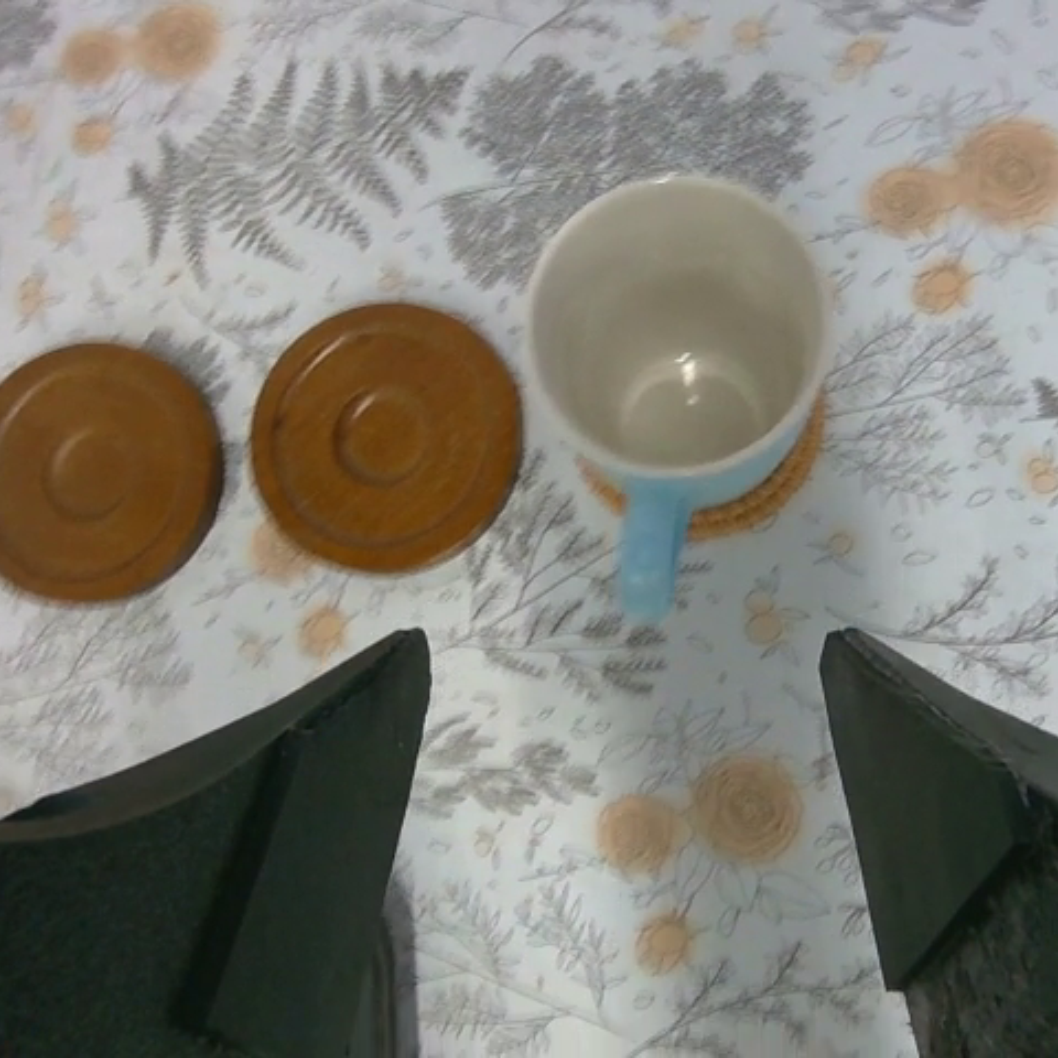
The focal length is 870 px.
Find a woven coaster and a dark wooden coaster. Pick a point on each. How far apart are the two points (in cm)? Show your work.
Woven coaster: at (757, 512), depth ≈ 32.0 cm
Dark wooden coaster: at (89, 461), depth ≈ 34.9 cm
Offset in the image plane ≈ 26.9 cm
Depth offset = 34.9 - 32.0 = 2.9 cm
Distance = sqrt(offset in the image plane^2 + depth offset^2) = sqrt(26.9^2 + 2.9^2) = 27.1 cm
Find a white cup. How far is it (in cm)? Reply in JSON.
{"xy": [677, 351], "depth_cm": 33.0}
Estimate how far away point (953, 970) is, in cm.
9.0
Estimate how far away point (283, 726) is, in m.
0.097
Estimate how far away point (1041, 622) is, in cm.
31.0
